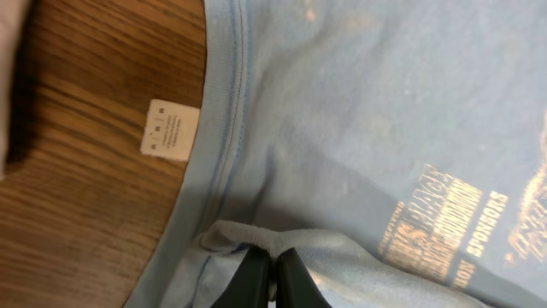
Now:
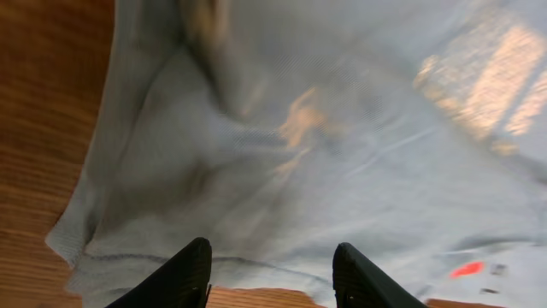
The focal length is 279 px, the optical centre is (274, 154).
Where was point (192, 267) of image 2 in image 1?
on the gripper
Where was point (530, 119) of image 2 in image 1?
[482, 242]
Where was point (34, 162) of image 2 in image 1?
[96, 277]
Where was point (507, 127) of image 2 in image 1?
[466, 249]
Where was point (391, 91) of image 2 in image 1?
[374, 222]
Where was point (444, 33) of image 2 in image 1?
[407, 183]
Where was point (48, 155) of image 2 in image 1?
[109, 271]
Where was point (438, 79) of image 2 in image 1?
[408, 213]
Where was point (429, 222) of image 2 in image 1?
out of view
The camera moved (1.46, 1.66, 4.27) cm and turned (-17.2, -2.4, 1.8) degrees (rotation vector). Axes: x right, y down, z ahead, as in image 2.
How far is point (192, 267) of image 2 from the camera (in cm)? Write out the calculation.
Same point in image 1: it moves with the camera, so can't triangulate
Estimated depth: about 7.5 cm
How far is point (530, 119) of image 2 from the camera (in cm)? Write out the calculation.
Same point in image 1: (482, 242)
Lens distortion: small
Without the rotation = (482, 242) rotated by (17.2, 2.4, -1.8) degrees = (492, 150)
Shift in x = 492 - 530 = -38 px
Pixels from centre = 492 - 274 = 218 px
Depth = (focal length * move right - pixels from centre * move ahead) / shift = (279 * 1.46 - 218 * 4.27) / (-38) = (407.34 - 930.86) / (-38) = -523.52 / (-38) = 13.8 cm
